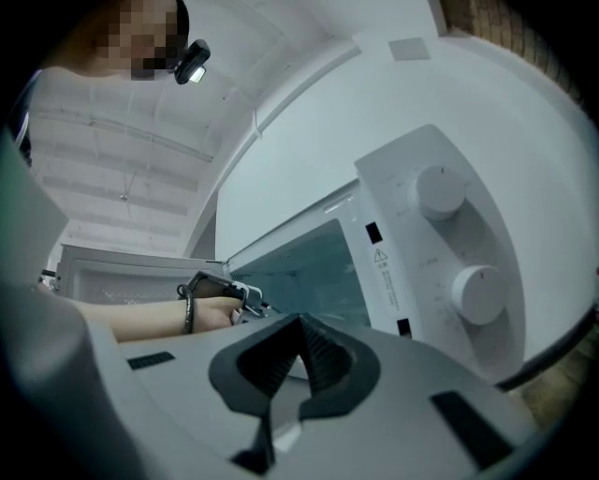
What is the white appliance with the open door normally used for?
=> It is a microwave, normally used for heating food and drinks.
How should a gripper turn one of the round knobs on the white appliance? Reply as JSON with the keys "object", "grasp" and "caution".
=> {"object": "round white knob", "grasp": "close the jaws on opposite sides of the knob and rotate it about its centre", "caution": "grip gently and do not pull the knob outward"}
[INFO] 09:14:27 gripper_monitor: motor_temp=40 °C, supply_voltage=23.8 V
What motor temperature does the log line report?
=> The log line reports a motor temperature of 40 °C.
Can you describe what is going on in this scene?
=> A wide-angle camera looks past a gripper with dark jaws toward a white microwave with its door open. A person with a blurred face and a light on their head leans in from the left, with one hand near the open door. The wall and ceiling behind are white.
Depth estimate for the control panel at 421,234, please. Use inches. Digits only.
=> 3.6
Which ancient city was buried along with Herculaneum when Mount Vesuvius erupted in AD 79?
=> The Roman city of Pompeii was buried in that eruption.
